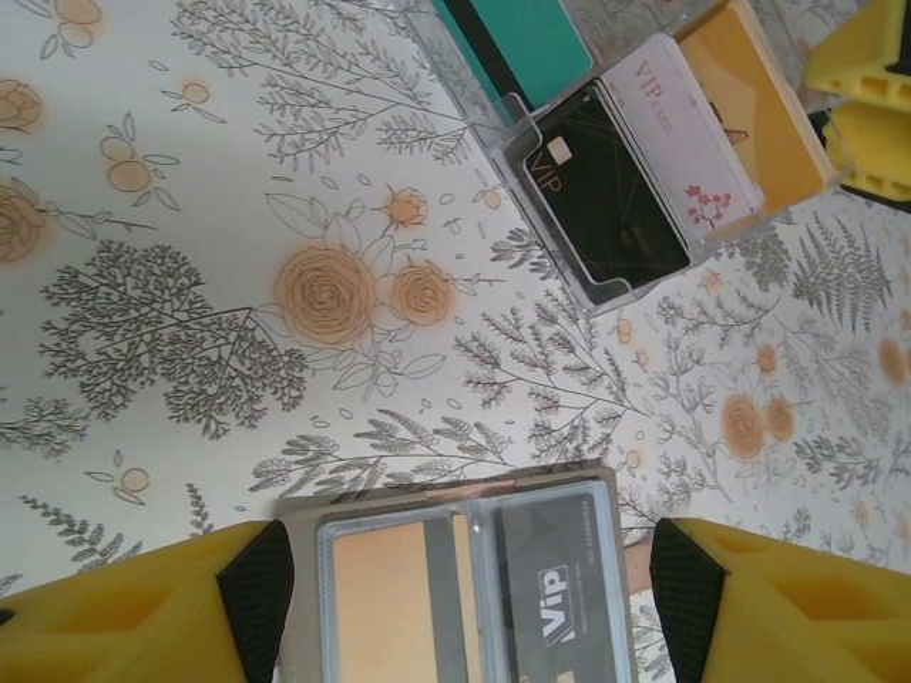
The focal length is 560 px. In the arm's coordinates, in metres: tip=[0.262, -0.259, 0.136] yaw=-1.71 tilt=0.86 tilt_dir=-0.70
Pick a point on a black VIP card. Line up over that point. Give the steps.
Black VIP card: pixel (553, 586)
Spot straight below the gripper: (286, 514)
Error right in the picture ≈ 0.110 m
Error up in the picture ≈ -0.033 m
Picture right, in the arm's axes = (cos(yaw), sin(yaw)) = (cos(-1.71), sin(-1.71)) = (-0.139, -0.990)
Picture up, in the arm's axes = (-sin(yaw), cos(yaw)) = (0.990, -0.139)
Move = error right × picture right + error up × picture up = 0.110 × (-0.139, -0.990) + (-0.033) × (0.990, -0.139) = (-0.048, -0.104) m
New position = tip + move = (0.262, -0.259) + (-0.048, -0.104) = (0.214, -0.363) m
Length of the move = √((-0.048)² + (-0.104)²) = 0.115 m
Lined up to begin with (within 0.02 m)? 0.115 ≥ 0.02, so no
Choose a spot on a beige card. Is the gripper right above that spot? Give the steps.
Beige card: pixel (392, 605)
Spot straight below the gripper: (286, 514)
Error right in the picture ≈ 0.037 m
Error up in the picture ≈ -0.031 m
Picture right, in the arm's axes = (cos(yaw), sin(yaw)) = (cos(-1.71), sin(-1.71)) = (-0.139, -0.990)
Picture up, in the arm's axes = (-sin(yaw), cos(yaw)) = (0.990, -0.139)
Move = error right × picture right + error up × picture up = 0.037 × (-0.139, -0.990) + (-0.031) × (0.990, -0.139) = (-0.036, -0.032) m
New position = tip + move = (0.262, -0.259) + (-0.036, -0.032) = (0.226, -0.291) m
Length of the move = √((-0.036)² + (-0.032)²) = 0.048 m
Lined up (within 0.02 m)? 0.048 ≥ 0.02, so no
